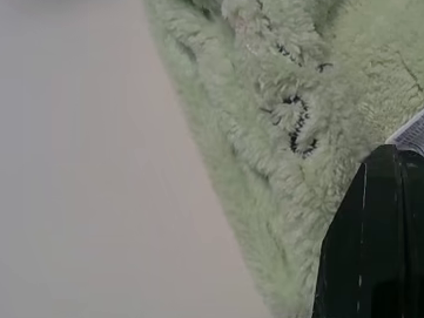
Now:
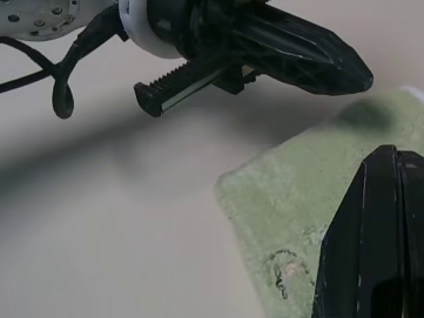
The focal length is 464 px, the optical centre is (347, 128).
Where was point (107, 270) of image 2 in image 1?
out of view
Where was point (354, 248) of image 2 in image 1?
on the gripper
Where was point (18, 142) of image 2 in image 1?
out of view
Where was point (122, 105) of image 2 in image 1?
out of view
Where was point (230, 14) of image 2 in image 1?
out of view
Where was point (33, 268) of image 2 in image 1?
out of view
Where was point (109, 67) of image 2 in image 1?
out of view
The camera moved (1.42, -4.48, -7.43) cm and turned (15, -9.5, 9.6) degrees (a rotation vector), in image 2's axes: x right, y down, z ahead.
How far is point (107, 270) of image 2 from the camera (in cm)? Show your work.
In image 1: out of view, so can't triangulate
Depth by eye ≈ 25.4 cm
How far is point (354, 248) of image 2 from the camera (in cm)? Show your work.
In image 1: it moves with the camera, so can't triangulate
Depth by eye ≈ 8.5 cm
